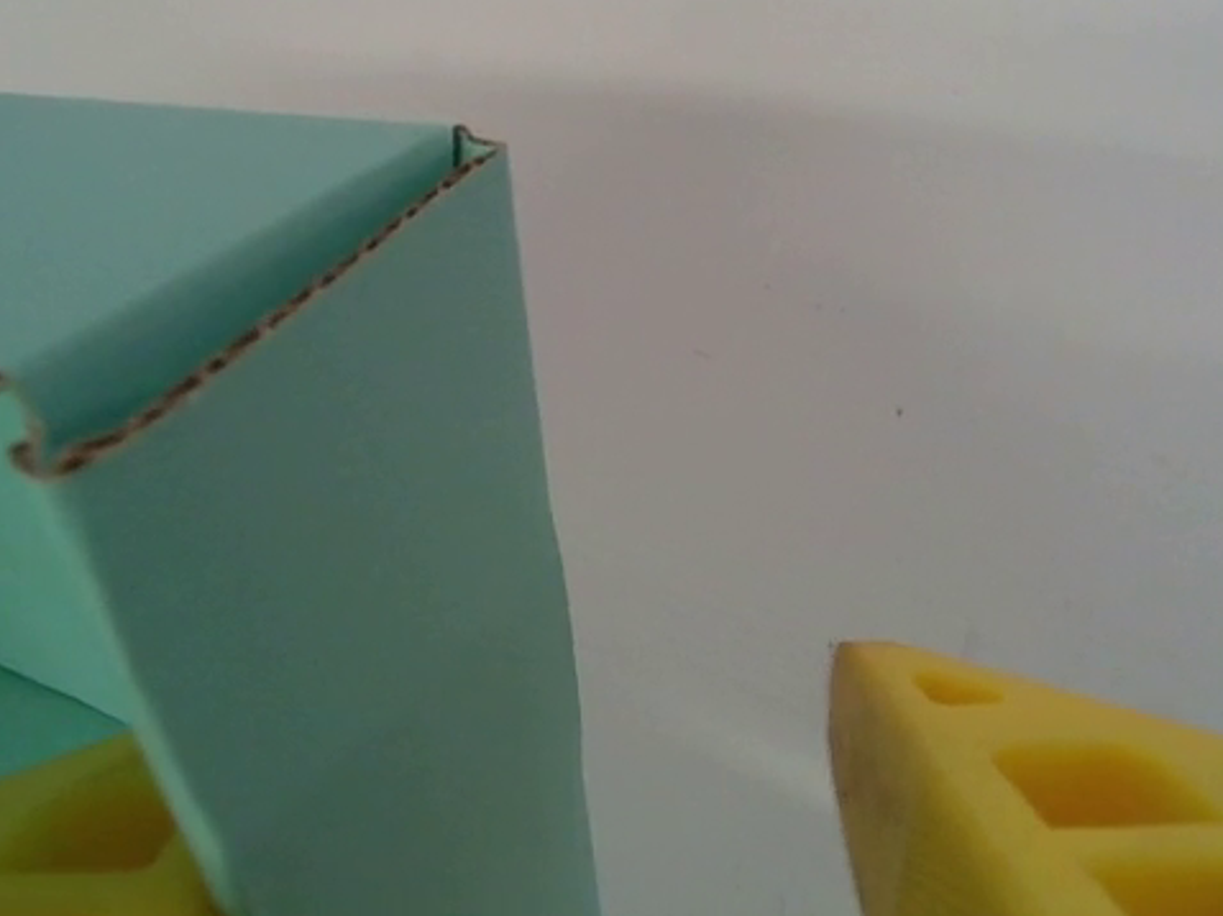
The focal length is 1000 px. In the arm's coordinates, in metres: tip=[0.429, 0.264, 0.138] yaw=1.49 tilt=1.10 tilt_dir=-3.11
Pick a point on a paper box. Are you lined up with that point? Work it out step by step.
Paper box: pixel (149, 395)
Where the gripper would land, going straight down: (578, 697)
Error right in the image ≈ -0.011 m
Error up in the image ≈ 0.002 m
Image right, in the arm's axes = (cos(yaw), sin(yaw)) = (cos(1.49), sin(1.49)) = (0.081, 0.997)
Image up, in the arm's axes = (-sin(yaw), cos(yaw)) = (-0.997, 0.081)
Move = error right * image right + error up * image up = -0.011 * (0.081, 0.997) + 0.002 * (-0.997, 0.081) = (-0.003, -0.011) m
Goal = tip + move = (0.429, 0.264) + (-0.003, -0.011) = (0.426, 0.253) m
Distance to move = sqrt((-0.003)^2 + (-0.011)^2) = 0.011 m
Lined up (within 0.02 m)? 0.011 < 0.02, so yes
